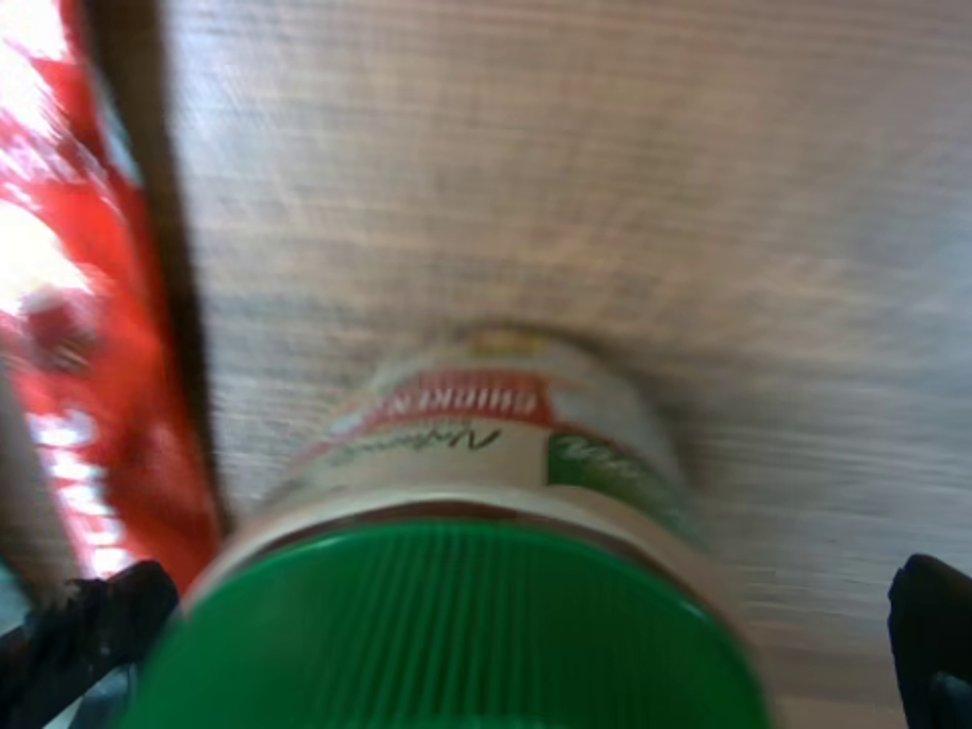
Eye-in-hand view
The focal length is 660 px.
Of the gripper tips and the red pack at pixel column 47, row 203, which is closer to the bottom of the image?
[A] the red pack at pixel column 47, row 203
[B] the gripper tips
B
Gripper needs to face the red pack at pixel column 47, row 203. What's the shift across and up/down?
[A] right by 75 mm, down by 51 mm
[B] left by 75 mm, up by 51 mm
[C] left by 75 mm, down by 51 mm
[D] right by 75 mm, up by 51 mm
B
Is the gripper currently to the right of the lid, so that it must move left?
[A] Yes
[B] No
A
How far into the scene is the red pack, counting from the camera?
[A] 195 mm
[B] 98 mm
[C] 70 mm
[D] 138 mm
B
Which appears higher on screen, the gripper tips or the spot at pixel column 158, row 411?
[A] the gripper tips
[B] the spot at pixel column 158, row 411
B
